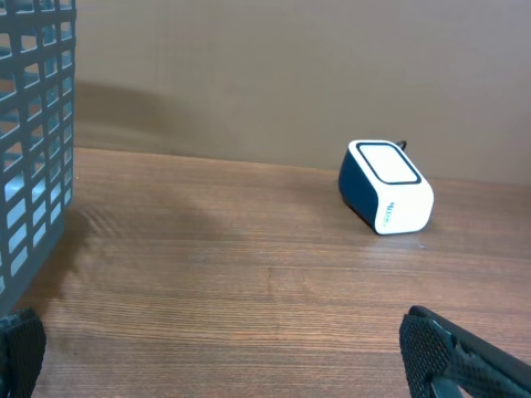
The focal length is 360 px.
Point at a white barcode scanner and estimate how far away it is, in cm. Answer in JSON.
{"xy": [384, 187], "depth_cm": 45.3}
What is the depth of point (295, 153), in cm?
62.8
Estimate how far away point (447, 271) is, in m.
0.418
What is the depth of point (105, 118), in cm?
58.9
